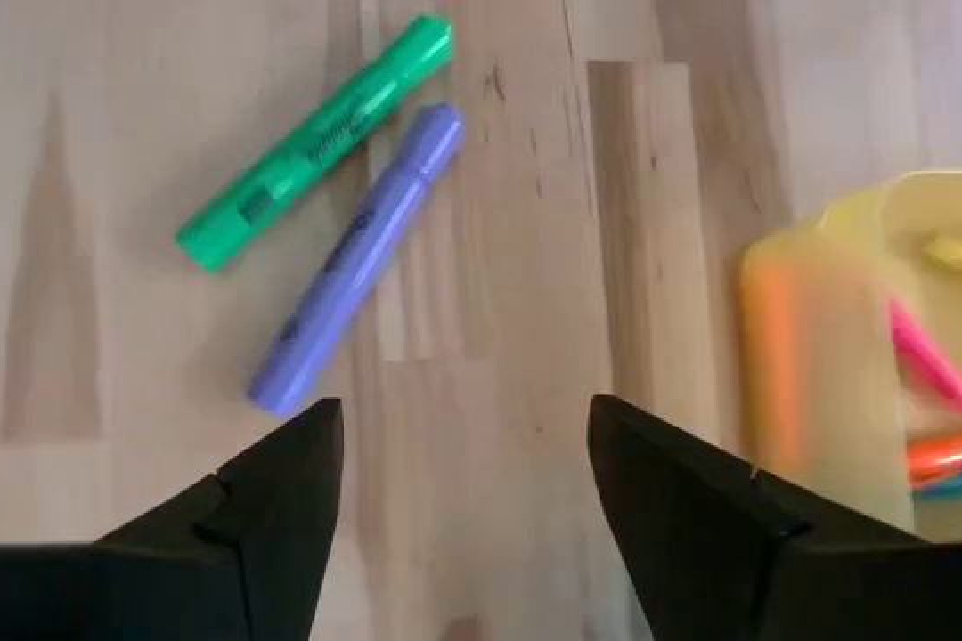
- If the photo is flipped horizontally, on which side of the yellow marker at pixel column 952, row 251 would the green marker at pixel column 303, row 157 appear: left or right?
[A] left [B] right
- B
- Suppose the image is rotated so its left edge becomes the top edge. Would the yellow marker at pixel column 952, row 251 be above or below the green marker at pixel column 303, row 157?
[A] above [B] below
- B
